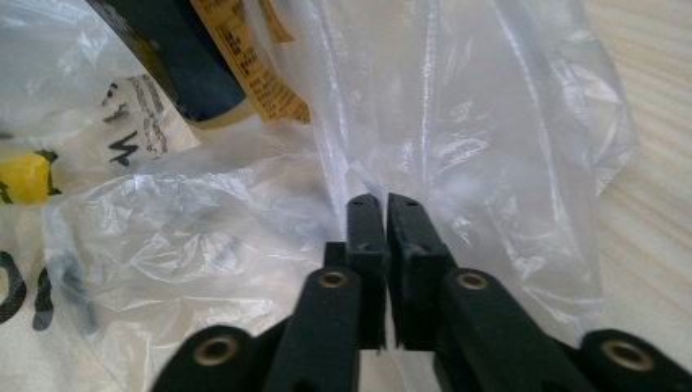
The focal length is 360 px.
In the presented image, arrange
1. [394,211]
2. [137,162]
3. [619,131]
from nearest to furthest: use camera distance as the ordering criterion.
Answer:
[394,211], [619,131], [137,162]

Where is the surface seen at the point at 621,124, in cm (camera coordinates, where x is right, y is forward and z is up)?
(9.1, 11.5, 2.4)

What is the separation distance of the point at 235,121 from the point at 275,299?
6.4 centimetres

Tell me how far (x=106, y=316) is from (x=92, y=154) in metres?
0.100

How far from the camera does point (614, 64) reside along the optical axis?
13.4cm

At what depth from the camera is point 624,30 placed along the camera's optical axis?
5.76 inches

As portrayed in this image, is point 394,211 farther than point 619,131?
No

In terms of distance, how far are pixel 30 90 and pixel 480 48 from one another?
0.758 feet

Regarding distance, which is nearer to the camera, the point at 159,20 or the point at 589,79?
the point at 159,20

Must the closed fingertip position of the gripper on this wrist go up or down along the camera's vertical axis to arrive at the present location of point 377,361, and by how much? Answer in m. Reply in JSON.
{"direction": "down", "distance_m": 0.035}

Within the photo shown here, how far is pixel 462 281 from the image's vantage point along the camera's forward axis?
0.069 m

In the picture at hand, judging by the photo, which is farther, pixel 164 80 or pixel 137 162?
pixel 137 162

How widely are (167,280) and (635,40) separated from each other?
201 millimetres

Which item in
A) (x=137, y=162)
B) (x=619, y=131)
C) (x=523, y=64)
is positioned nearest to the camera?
(x=619, y=131)

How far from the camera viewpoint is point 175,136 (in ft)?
0.545

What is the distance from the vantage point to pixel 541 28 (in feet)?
0.506

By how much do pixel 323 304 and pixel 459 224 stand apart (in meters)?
0.062

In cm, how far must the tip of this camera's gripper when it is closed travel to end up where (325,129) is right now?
3.9

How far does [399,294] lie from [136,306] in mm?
84

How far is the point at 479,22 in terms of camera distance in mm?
161

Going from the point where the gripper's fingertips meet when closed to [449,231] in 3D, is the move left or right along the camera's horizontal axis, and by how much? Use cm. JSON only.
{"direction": "right", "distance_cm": 2.3}

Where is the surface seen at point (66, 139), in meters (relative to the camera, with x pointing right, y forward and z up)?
(-0.141, 0.178, 0.029)

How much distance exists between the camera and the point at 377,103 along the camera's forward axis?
14.3 centimetres

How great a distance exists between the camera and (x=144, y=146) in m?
0.168

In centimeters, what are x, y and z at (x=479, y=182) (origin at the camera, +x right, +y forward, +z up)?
(4.5, 11.8, 0.5)

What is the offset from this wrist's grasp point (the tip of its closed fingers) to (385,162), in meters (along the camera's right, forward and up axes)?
(0.006, 0.014, 0.021)

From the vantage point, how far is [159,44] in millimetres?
101
